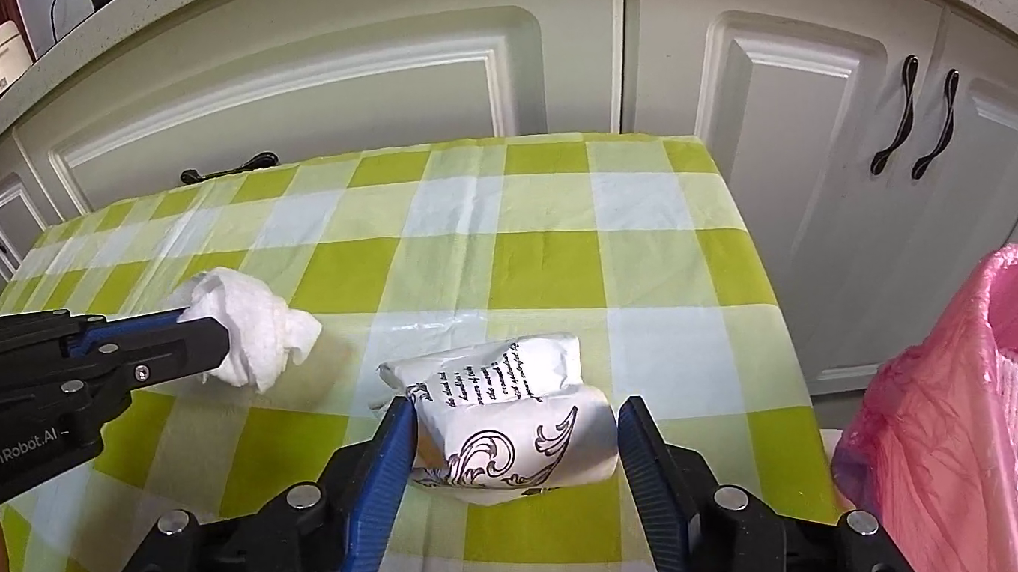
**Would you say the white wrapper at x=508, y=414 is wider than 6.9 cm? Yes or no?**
No

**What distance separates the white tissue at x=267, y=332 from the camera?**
Somewhere near 15.3 cm.

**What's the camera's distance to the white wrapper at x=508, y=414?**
That's 11.4 cm.

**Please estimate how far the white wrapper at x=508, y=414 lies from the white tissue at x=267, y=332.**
About 9.9 cm, straight-line.

